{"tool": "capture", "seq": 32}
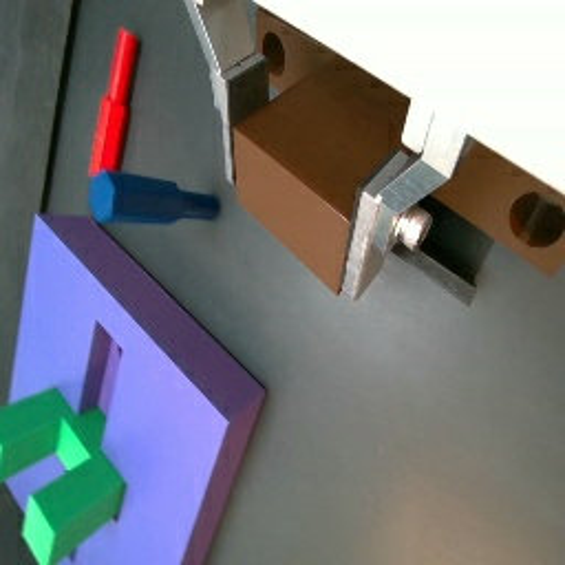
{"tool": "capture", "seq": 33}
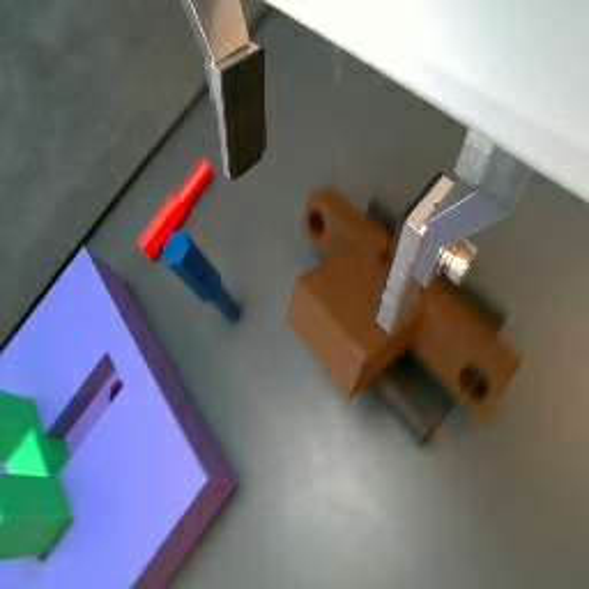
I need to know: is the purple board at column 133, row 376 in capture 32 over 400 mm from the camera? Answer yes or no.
No.

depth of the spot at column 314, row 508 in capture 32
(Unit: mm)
257

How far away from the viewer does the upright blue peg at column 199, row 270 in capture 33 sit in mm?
274

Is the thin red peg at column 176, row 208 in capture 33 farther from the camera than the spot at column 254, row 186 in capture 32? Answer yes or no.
Yes.

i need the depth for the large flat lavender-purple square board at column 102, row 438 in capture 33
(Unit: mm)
289

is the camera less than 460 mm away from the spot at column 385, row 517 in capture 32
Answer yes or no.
Yes.

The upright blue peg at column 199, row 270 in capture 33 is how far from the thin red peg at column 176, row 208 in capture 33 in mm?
139

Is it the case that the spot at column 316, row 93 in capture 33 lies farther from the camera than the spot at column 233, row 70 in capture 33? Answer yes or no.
Yes.

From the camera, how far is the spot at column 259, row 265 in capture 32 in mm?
263

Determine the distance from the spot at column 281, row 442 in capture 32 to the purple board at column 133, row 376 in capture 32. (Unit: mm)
119

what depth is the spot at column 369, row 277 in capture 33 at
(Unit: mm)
249

